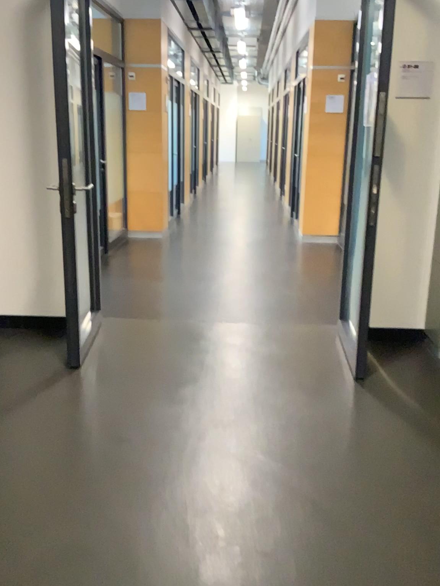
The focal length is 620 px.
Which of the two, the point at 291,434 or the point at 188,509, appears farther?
the point at 291,434

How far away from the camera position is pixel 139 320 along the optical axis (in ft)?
14.6

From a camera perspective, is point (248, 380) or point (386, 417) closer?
point (386, 417)

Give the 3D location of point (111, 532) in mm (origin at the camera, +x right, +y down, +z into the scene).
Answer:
(-385, 845, 2191)

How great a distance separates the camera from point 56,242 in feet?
13.4

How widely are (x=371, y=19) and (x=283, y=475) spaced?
2.74m

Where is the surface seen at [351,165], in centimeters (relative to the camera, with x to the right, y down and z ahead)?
(88, -85, 407)

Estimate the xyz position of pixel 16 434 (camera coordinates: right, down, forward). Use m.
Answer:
(-0.94, 0.65, 2.84)

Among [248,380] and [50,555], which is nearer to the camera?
[50,555]

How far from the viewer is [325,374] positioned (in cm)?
361

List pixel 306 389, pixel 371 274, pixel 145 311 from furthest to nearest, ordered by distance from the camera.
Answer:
pixel 145 311 > pixel 371 274 > pixel 306 389

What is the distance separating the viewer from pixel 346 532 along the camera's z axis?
2224mm

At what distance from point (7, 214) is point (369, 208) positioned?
7.75ft

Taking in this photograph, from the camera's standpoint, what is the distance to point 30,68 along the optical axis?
384 cm

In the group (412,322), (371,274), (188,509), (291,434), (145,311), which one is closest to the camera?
(188,509)

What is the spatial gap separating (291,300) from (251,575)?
312 cm

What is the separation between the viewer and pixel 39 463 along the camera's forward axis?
2.60m

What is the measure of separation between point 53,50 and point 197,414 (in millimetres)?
2396

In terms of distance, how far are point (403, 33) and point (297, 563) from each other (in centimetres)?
307

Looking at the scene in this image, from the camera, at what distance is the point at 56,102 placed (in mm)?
3862

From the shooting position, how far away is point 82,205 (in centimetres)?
411

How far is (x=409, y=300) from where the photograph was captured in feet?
13.4

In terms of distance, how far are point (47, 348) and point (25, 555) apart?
6.49ft
